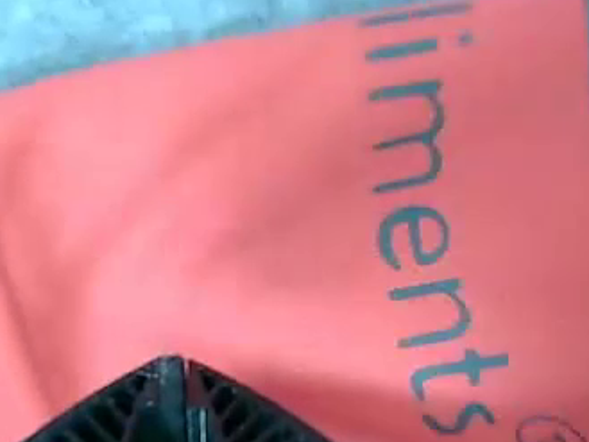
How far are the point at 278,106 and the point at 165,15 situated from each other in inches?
1.07

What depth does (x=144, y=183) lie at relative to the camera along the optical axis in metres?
0.143

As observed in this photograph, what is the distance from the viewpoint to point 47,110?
140mm

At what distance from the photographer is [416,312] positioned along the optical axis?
14.7 cm

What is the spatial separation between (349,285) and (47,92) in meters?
0.063

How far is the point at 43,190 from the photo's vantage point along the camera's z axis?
14.2 cm

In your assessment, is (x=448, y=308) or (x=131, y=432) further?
(x=448, y=308)

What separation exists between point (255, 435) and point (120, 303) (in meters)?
0.044

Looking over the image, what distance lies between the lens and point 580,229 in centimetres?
14.9

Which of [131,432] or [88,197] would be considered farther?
[88,197]

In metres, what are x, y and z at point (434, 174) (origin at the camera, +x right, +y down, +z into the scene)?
(0.024, -0.008, 0.147)

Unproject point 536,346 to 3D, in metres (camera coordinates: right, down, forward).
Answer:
(0.043, 0.022, 0.149)

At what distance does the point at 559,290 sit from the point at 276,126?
58mm

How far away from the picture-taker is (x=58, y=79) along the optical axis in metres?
0.140

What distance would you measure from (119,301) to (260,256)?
27 millimetres

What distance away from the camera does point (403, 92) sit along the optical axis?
0.478 ft

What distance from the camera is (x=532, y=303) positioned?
0.148 m

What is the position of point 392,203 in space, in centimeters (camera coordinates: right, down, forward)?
(1.7, -0.3, 14.7)

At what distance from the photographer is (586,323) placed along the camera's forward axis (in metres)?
0.150

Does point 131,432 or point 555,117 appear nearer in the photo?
point 131,432
